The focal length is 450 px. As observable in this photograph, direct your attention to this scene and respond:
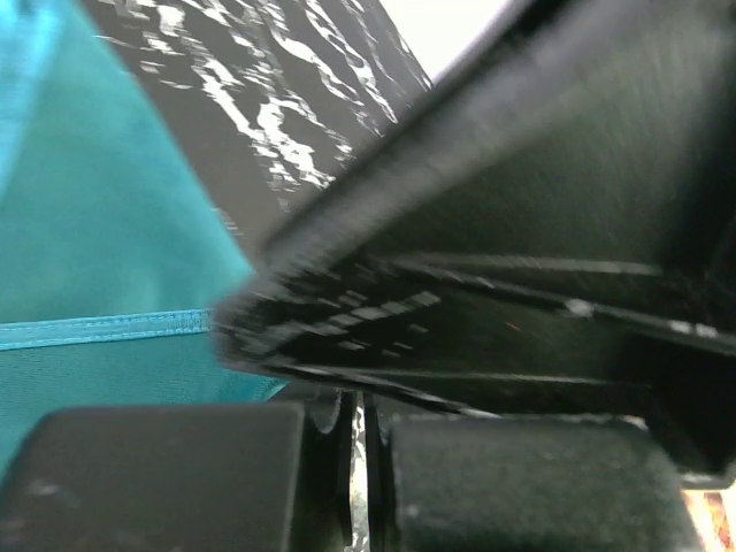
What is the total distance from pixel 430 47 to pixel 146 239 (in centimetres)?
42.7

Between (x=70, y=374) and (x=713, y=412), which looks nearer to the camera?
(x=713, y=412)

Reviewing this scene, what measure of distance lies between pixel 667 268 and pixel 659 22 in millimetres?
31

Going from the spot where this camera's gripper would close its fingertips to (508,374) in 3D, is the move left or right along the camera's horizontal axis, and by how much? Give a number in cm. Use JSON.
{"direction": "right", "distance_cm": 2.5}

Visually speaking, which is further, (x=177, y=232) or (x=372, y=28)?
(x=372, y=28)

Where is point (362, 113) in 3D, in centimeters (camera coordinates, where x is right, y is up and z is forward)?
(-0.6, 14.1, 37.8)

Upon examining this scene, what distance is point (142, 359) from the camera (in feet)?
0.643

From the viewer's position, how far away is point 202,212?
0.232 meters

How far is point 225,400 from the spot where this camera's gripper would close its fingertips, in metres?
0.105

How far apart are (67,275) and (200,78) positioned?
14.4 centimetres

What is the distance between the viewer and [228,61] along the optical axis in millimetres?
283

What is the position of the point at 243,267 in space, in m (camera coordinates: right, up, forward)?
(-0.069, 0.007, 0.244)

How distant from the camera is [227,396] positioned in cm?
22.0

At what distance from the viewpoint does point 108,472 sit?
31 mm

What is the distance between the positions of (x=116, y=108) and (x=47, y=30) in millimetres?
37

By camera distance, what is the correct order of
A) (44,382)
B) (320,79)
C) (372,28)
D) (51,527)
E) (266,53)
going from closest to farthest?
(51,527) → (44,382) → (266,53) → (320,79) → (372,28)

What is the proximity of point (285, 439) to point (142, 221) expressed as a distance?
0.204 metres

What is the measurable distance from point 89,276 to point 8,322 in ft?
0.109

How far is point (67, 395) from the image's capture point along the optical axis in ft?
0.565

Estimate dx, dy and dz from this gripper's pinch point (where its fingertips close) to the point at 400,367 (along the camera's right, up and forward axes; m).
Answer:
(0.007, 0.005, -0.075)

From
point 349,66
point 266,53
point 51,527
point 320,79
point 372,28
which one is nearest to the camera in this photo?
point 51,527

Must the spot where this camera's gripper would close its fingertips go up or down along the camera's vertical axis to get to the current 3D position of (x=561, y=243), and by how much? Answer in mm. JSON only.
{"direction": "up", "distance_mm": 24}

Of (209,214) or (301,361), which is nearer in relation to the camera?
(301,361)

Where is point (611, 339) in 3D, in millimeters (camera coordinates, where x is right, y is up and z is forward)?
(37, -9, 68)

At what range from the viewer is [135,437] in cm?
3.2

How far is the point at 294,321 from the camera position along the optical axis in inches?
2.75

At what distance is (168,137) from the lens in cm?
22.2
